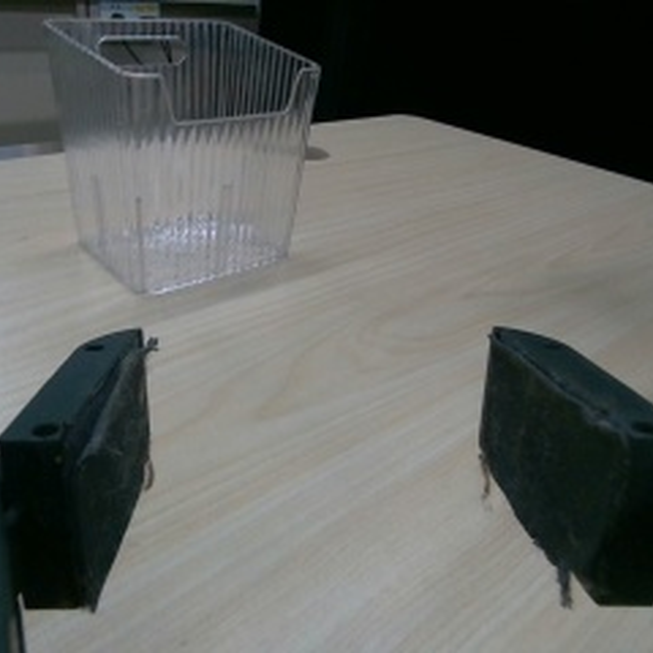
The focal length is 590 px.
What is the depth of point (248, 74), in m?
0.330
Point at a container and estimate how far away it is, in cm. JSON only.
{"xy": [186, 96], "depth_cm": 34.4}
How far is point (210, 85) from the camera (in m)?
0.350
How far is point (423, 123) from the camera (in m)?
0.691
